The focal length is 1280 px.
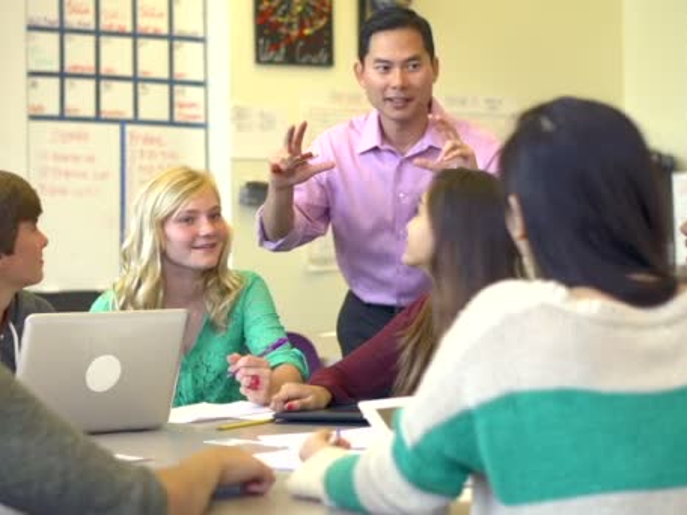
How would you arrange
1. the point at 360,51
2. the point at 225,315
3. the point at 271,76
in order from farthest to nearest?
the point at 271,76
the point at 360,51
the point at 225,315

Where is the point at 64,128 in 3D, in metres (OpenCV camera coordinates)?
(-1.05, -0.49, 4.81)

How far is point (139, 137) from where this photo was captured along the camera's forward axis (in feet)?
16.3

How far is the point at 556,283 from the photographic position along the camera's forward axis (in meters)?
1.39

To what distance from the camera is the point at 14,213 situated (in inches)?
105

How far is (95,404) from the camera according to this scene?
222 centimetres

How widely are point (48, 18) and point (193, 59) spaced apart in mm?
595

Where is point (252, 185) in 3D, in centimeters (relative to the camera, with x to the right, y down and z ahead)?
(-35, -27, 487)

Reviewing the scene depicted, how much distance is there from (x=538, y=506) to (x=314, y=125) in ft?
12.4

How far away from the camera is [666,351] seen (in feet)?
4.57

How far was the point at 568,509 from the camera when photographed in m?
1.35

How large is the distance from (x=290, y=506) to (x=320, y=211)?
206cm

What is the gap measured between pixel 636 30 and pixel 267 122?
1967 mm

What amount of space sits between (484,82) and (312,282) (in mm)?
1215

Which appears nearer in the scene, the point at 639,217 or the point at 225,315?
the point at 639,217

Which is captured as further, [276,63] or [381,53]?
[276,63]

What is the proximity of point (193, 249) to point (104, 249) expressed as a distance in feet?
6.17

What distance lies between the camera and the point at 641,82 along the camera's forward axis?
5899mm

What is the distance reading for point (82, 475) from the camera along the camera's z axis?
1334mm

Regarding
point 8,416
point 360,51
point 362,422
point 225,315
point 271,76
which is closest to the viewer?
point 8,416

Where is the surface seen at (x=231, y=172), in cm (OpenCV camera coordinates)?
(-43, -32, 489)

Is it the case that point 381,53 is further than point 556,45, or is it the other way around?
point 556,45

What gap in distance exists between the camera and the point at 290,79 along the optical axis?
16.4ft
